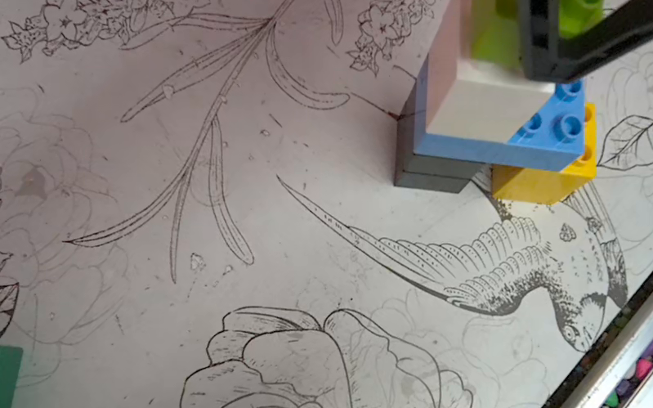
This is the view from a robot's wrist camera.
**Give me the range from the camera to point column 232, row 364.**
9.2 in

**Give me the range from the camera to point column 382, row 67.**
10.9 in

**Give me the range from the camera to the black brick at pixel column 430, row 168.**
9.3 in

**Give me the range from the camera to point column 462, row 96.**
7.0 in

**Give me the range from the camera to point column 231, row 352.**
9.2 in

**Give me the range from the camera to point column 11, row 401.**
8.8 in

